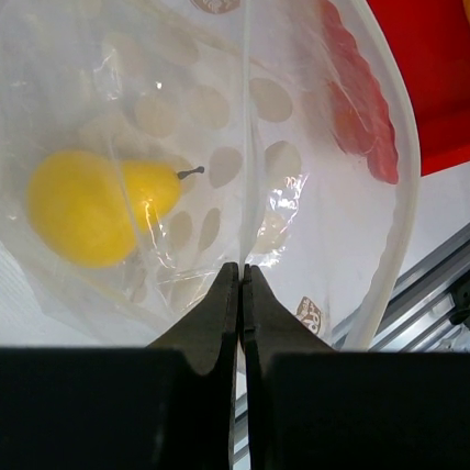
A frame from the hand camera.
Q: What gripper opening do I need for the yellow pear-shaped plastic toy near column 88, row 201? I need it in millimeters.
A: Around 87 millimetres
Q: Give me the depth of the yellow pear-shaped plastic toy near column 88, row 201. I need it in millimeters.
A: Around 280 millimetres
